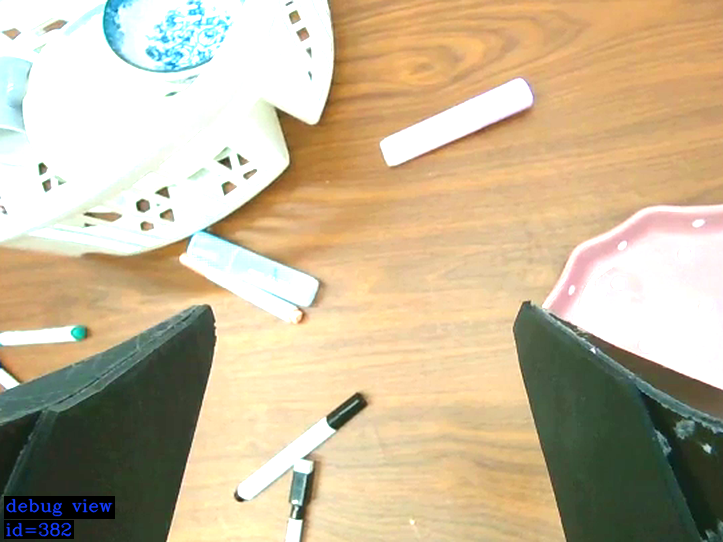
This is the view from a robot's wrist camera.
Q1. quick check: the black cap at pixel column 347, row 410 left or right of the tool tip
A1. left

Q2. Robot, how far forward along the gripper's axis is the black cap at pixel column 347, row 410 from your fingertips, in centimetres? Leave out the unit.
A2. 7.4

